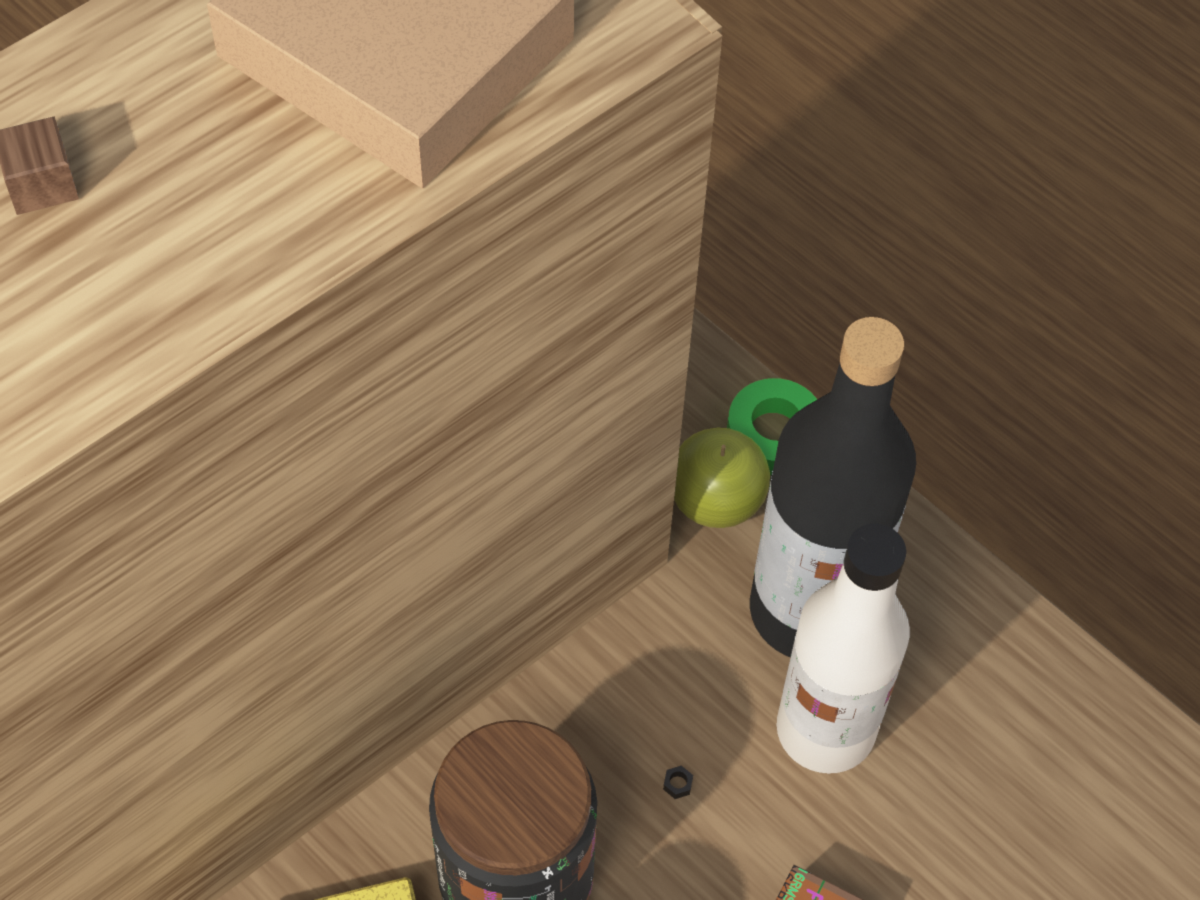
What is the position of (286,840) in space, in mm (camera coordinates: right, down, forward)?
(-180, 225, 1259)

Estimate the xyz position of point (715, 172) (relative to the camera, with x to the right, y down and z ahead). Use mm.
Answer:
(135, -323, 2551)

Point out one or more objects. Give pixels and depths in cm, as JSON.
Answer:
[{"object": "bottle", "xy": [832, 480], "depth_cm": 115.8}]

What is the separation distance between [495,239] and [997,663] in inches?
21.48

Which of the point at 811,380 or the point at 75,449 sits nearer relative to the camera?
the point at 75,449

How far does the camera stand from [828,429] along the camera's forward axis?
114.5 centimetres

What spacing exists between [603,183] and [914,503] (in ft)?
1.641

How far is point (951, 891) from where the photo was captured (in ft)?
4.141

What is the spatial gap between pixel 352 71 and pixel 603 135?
113 mm

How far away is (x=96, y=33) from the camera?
926 mm

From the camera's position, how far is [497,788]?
1149 millimetres

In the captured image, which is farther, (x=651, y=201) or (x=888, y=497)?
(x=888, y=497)

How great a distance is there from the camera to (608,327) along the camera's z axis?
1.062 metres

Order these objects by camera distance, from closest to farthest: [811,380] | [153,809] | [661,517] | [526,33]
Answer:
[526,33] → [153,809] → [661,517] → [811,380]

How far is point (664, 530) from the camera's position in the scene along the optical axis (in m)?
1.318

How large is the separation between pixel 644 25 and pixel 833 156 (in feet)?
5.444

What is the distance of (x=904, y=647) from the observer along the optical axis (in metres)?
1.184

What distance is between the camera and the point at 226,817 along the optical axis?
1.174 m
